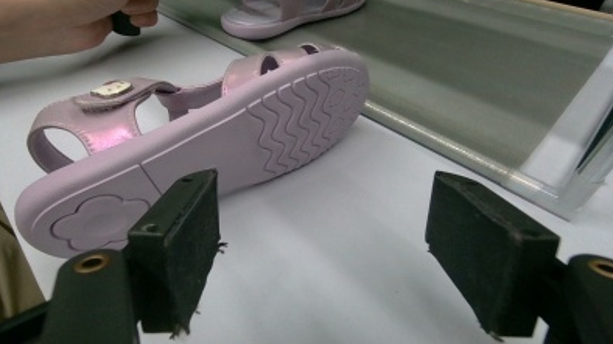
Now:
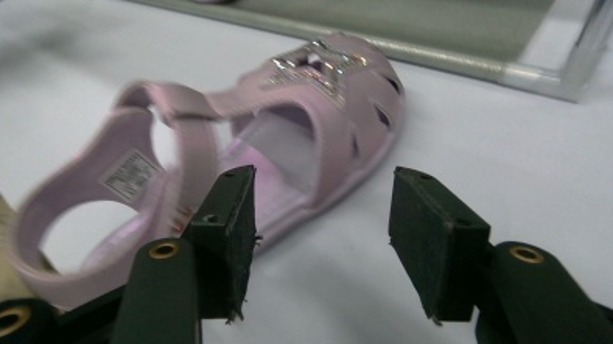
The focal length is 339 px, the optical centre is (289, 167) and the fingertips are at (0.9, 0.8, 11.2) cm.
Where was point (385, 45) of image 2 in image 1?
[402, 123]
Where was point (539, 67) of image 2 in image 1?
[541, 181]
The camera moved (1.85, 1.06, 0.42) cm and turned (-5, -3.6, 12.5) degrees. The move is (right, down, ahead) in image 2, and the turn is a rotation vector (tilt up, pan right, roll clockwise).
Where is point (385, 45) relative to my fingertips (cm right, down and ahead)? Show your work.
Match in image 1: (402, 123)
Lens distortion: small
With the camera's turn undone = (402, 123) rotated by (5, 3.6, -12.5) degrees = (412, 64)
Disparity in x = 412 - 385 = 27 px
Pixels from centre = 412 - 289 = 123 px
Depth = (focal length * move right - pixels from centre * move ahead) / disparity = (339 * 1.85 - 123 * 0.42) / 27 = (627.15 - 51.66) / 27 = 575.49 / 27 = 21.3 cm
Right of the camera = (x - centre x) * depth / focal length = (385 - 289) * 21.3 / 339 = 6.0 cm
Down from the camera = (y - centre y) * depth / focal length = (45 - 167) * 21.3 / 339 = -7.7 cm
Offset = (right, down, depth) - fingertips = (6.0, -7.7, 21.3) - (0.9, 0.8, 11.2) = (5.1, -8.5, 10.1) cm
Between the fingers? no
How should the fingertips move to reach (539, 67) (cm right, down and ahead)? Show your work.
Match in image 1: (541, 181)
Lens distortion: small
With the camera's turn undone = (541, 181) rotated by (5, 3.6, -12.5) degrees = (571, 91)
Disparity in x = 571 - 539 = 32 px
Pixels from centre = 571 - 289 = 282 px
Depth = (focal length * move right - pixels from centre * move ahead) / disparity = (339 * 1.85 - 282 * 0.42) / 32 = (627.15 - 118.44) / 32 = 508.71 / 32 = 15.9 cm
Right of the camera = (x - centre x) * depth / focal length = (539 - 289) * 15.9 / 339 = 11.7 cm
Down from the camera = (y - centre y) * depth / focal length = (67 - 167) * 15.9 / 339 = -4.7 cm
Offset = (right, down, depth) - fingertips = (11.7, -4.7, 15.9) - (0.9, 0.8, 11.2) = (10.8, -5.5, 4.7) cm
Between the fingers? no
